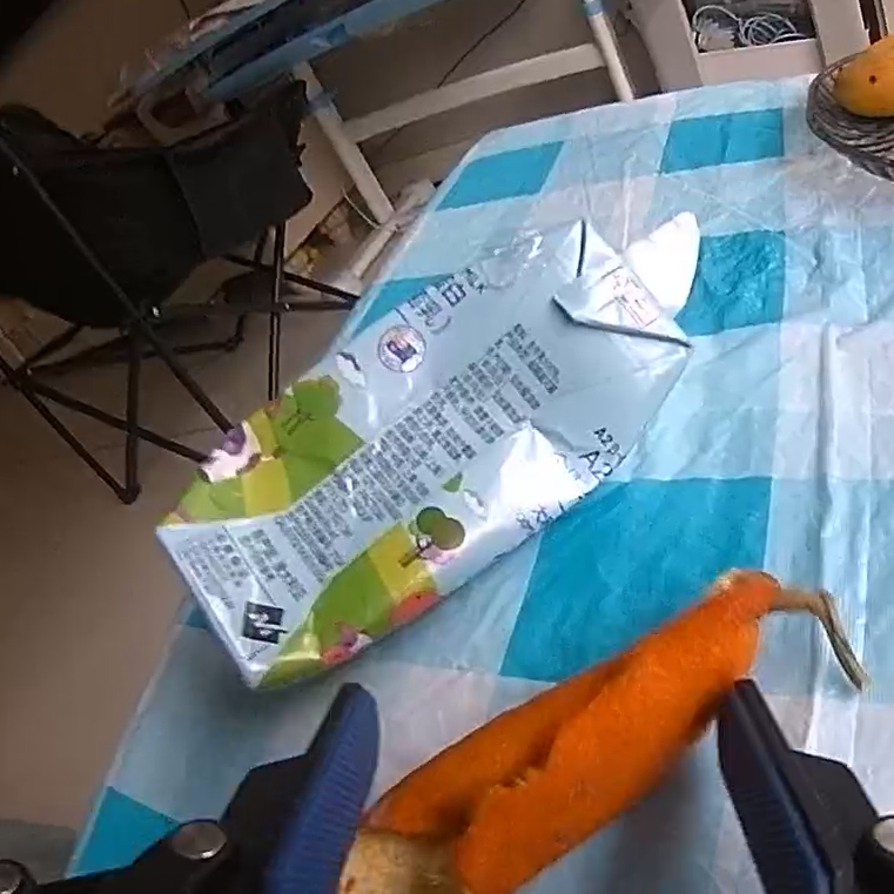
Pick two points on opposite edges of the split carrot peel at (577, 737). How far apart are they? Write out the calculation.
True size ≈ 2.5 cm
Opposite edges: (548, 689), (622, 812)
Size in pixels = sqrt((622 - 548)^2 + (812 - 689)^2) = 144 px
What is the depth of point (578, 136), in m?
0.327
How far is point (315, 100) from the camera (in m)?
1.187
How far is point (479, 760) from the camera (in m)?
0.117
